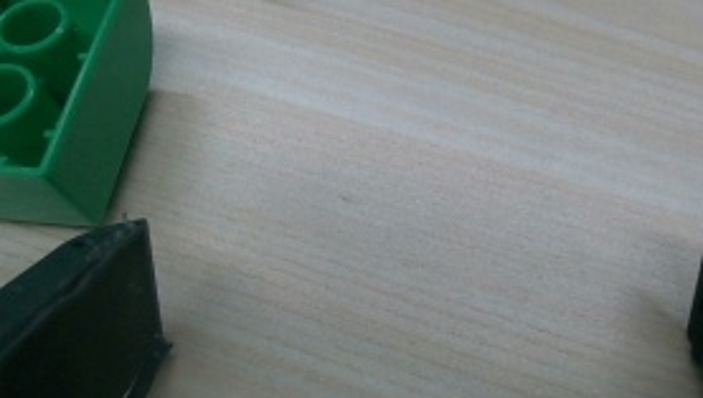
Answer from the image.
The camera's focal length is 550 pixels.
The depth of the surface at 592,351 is 94 millimetres.
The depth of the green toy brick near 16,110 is 95 millimetres.
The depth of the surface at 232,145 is 117 millimetres.
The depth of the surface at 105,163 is 104 millimetres.
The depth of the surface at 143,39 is 115 millimetres.
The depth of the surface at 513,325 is 97 millimetres.
